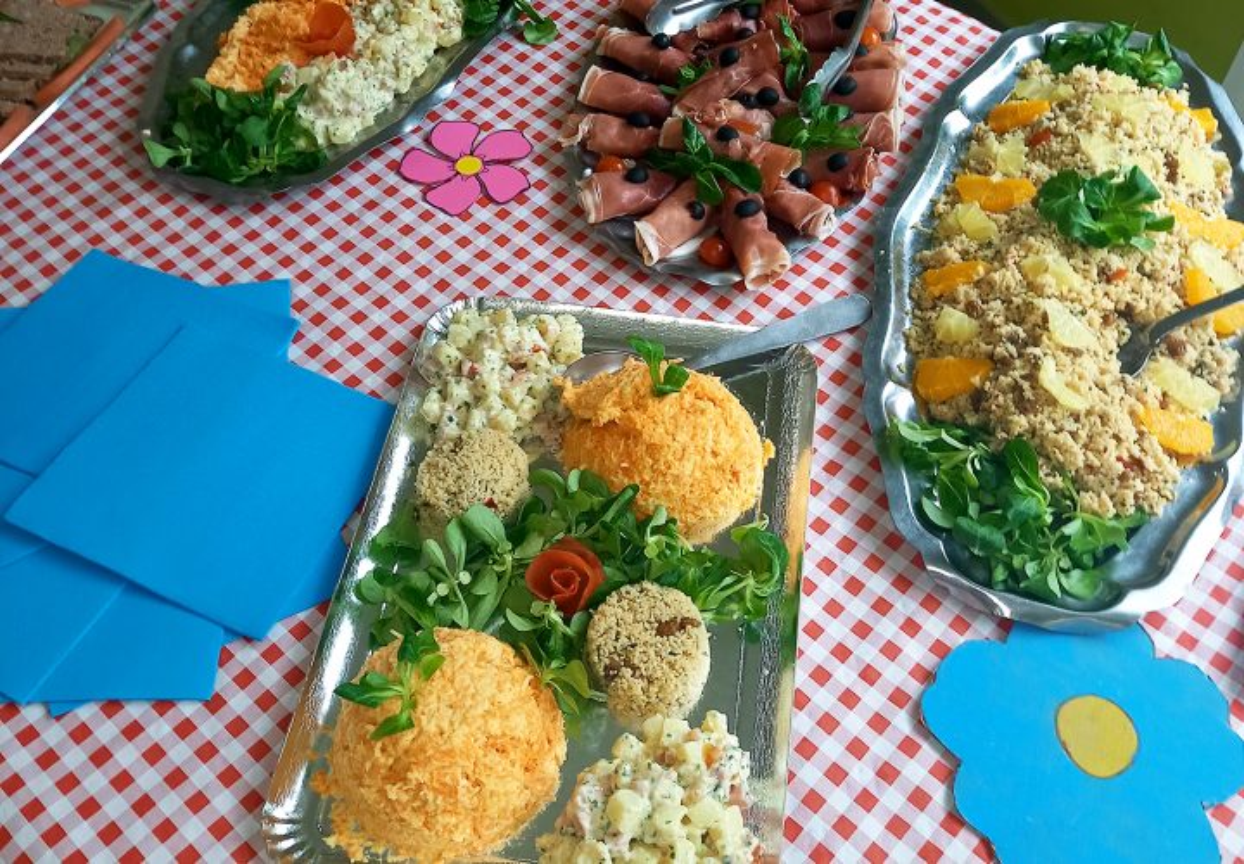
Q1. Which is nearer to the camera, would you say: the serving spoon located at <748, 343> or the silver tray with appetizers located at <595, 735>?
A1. The silver tray with appetizers is closest.

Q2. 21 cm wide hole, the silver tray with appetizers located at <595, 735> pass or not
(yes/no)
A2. No

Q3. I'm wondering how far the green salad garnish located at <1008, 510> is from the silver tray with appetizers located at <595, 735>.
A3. approx 29.0 cm

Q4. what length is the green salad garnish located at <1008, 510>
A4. close to 16.2 cm

